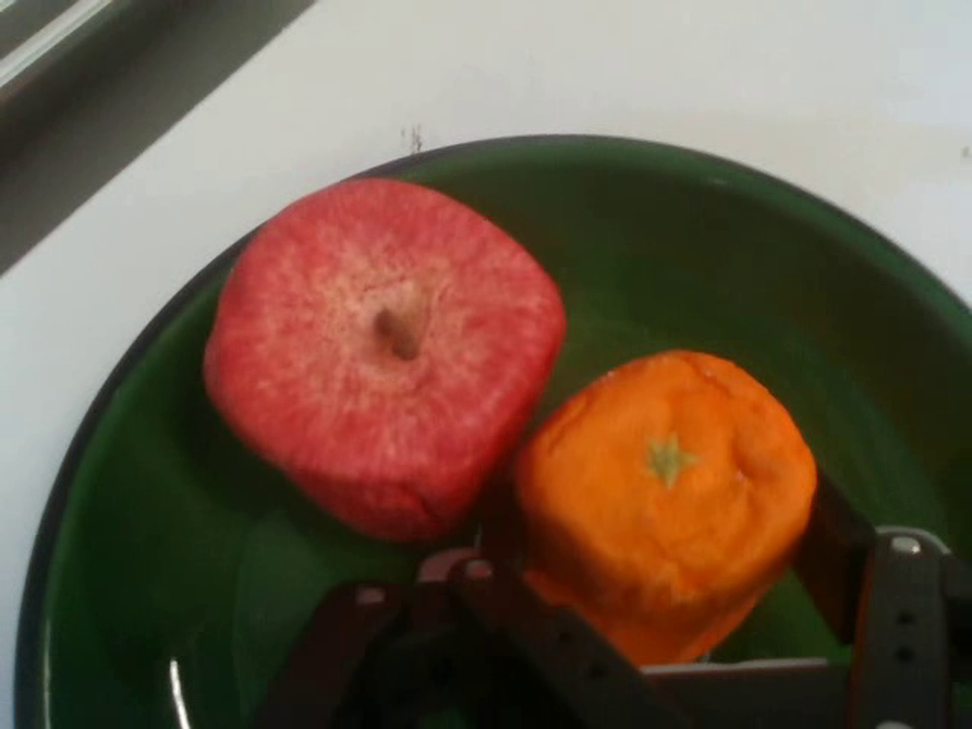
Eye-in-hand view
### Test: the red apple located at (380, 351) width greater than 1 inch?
yes

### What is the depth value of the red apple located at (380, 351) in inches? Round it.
7 inches

